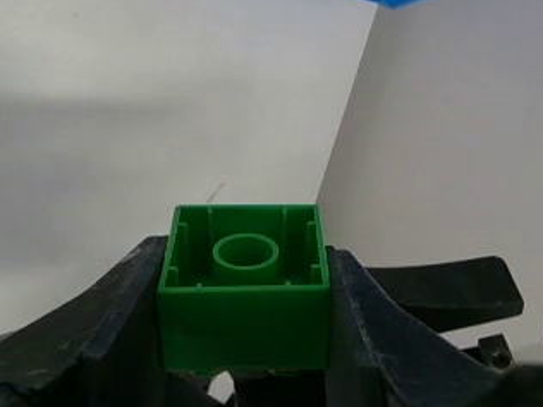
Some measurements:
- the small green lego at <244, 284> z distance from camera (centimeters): 13
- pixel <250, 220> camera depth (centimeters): 15
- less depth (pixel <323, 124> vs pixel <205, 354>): pixel <205, 354>
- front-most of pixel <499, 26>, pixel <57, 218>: pixel <57, 218>
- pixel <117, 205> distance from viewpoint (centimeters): 46
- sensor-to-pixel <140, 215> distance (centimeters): 49
